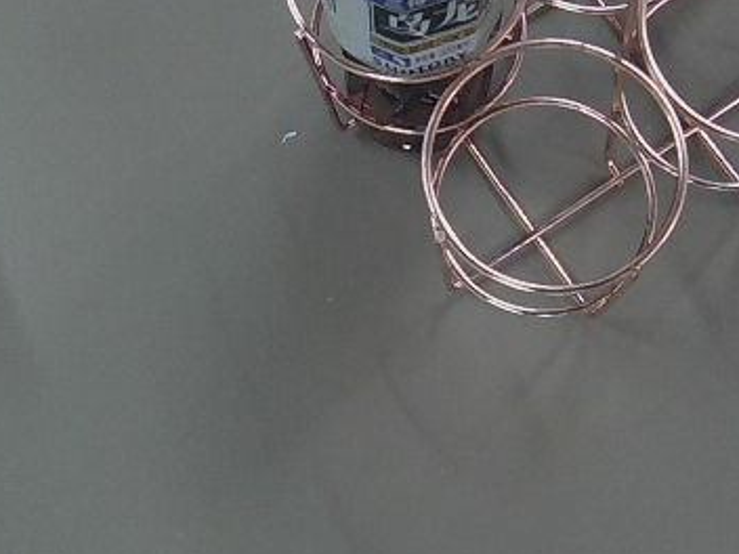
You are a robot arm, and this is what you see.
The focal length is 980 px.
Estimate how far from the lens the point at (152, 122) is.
458 mm
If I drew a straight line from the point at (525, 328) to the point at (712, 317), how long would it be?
81 mm
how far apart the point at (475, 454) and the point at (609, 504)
60 mm
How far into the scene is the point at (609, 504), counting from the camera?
407 mm
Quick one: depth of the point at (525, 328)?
423 mm
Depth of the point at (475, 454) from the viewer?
417 mm
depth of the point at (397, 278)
433 mm
